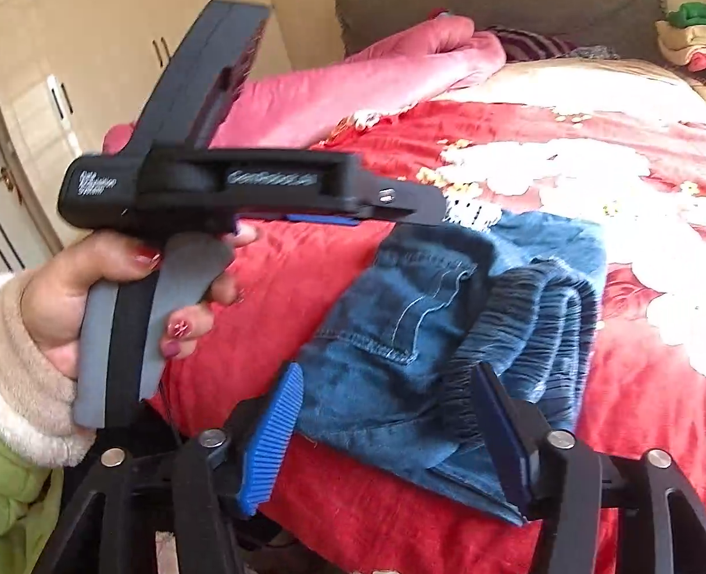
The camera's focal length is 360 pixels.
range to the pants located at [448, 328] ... 7.4 inches
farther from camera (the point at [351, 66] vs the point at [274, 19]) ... The point at [274, 19]
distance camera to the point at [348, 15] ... 78.5 inches
